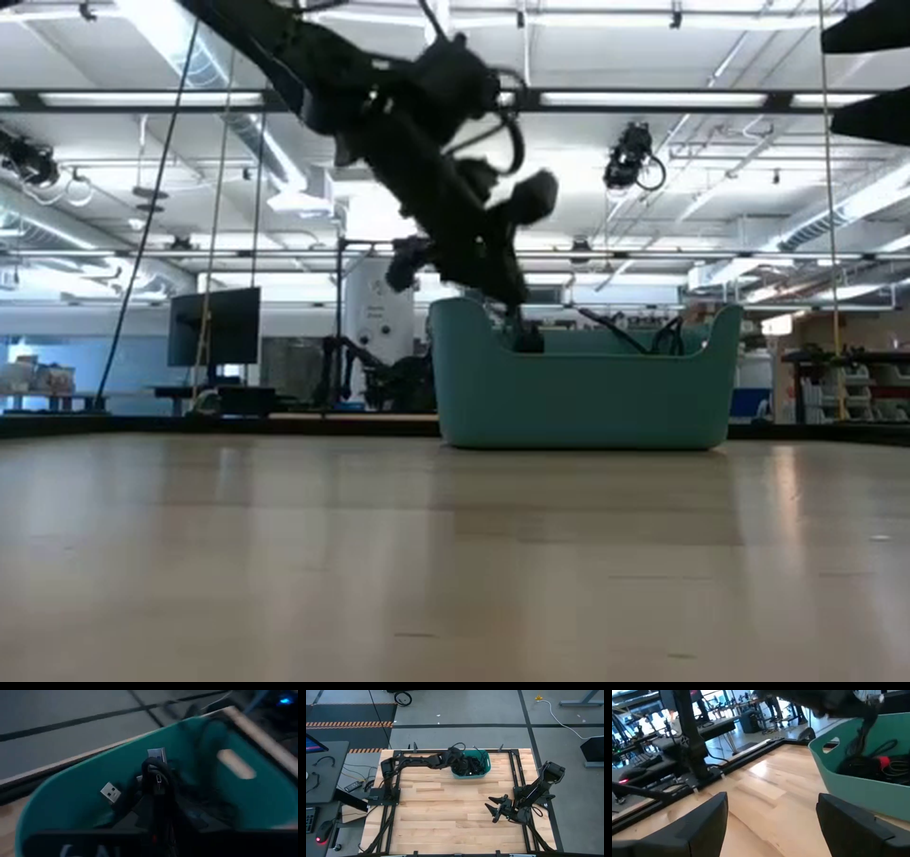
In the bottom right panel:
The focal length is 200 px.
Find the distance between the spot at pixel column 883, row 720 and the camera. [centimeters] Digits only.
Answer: 41.0
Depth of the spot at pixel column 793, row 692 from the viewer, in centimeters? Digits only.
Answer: 33.7
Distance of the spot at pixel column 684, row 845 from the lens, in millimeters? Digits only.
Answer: 57
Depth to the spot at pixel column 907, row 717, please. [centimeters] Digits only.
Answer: 37.6
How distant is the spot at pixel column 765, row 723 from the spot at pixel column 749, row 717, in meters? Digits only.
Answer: 0.438
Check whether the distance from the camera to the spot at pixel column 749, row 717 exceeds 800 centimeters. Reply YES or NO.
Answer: NO
